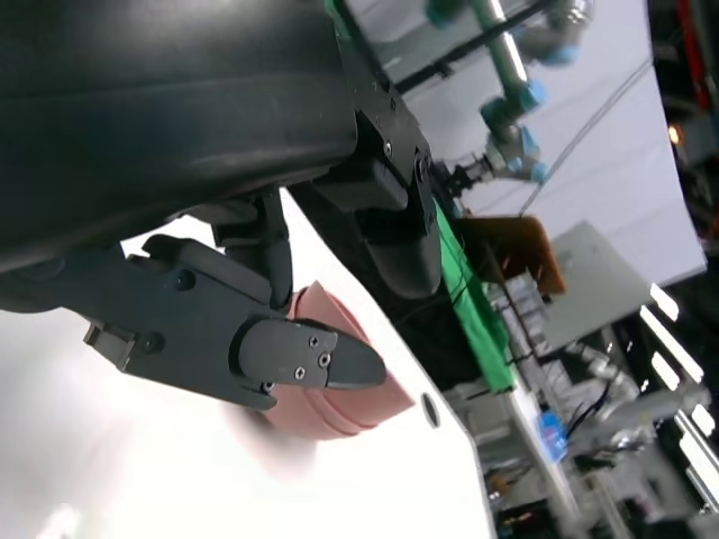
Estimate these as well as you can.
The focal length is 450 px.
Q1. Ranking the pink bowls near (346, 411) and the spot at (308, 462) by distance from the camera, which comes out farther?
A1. The more distant is the spot at (308, 462).

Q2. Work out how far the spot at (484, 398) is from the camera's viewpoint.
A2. Around 116 centimetres.

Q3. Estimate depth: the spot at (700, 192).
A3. About 269 centimetres.

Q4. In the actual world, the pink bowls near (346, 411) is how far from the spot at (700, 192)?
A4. Straight line: 321 centimetres.

